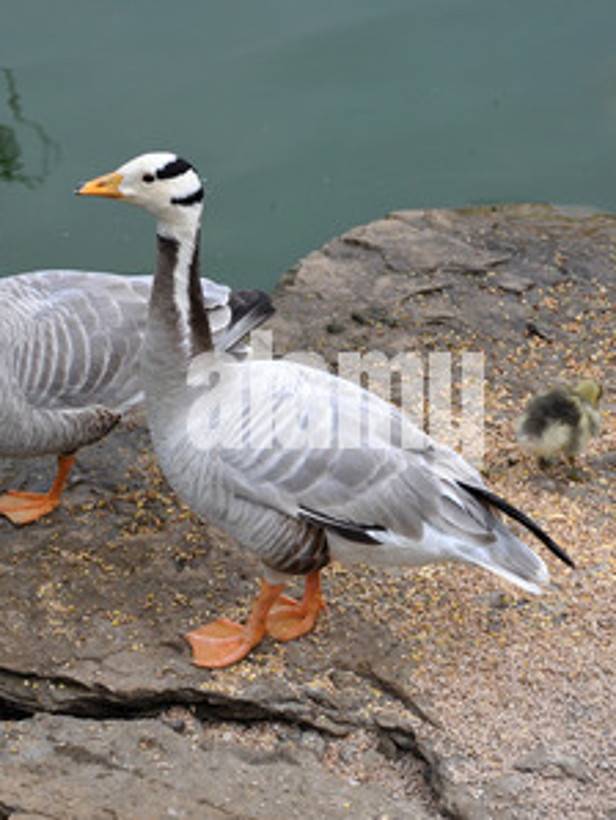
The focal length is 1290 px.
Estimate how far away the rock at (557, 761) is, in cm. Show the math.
Edge pixels: (513, 763), (591, 774)
True size ≈ 23.7 cm
Size in the image = √((591 - 513)² + (774 - 763)²) = 79 px
Depth = focal length · true size / size in the image = 1290 · 23.7 / 79 = 387.0 cm
